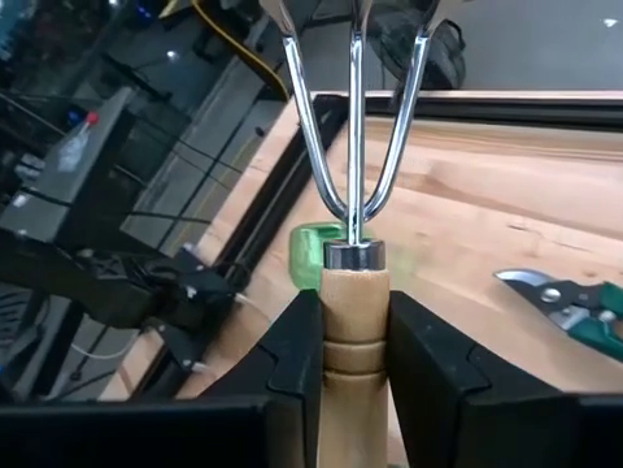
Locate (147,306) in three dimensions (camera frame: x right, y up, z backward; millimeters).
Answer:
(-197, -87, -507)

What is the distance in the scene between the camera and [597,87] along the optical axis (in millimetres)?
1360

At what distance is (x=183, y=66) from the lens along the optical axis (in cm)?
392.2

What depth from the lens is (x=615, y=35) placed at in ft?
4.60

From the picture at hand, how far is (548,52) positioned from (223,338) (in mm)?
1623

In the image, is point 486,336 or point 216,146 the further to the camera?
point 216,146

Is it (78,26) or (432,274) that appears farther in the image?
(78,26)

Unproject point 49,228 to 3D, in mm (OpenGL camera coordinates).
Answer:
(-563, 12, -910)

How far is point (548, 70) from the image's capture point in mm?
1510

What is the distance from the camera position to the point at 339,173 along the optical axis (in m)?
0.58

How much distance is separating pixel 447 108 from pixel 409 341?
0.46 metres

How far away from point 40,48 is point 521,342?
413.2cm

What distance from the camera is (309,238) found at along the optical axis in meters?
0.44

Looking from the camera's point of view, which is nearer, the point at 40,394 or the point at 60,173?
the point at 40,394

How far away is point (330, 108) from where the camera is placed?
63.8 centimetres

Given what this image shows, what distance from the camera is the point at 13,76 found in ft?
10.81

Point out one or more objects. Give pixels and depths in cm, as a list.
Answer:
- held rake (352, 195): 10.5 cm

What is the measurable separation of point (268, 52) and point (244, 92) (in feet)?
1.22
